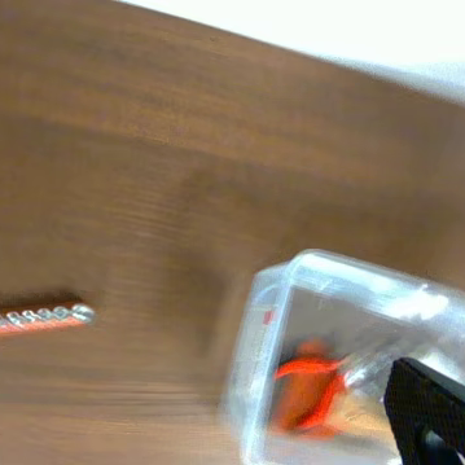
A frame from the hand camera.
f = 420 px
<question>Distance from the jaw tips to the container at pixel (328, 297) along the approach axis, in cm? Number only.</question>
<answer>31.4</answer>
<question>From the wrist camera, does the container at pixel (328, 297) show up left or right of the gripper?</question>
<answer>right</answer>
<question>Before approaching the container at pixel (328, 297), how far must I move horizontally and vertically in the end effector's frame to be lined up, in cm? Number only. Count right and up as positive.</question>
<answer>15.1, -19.4</answer>
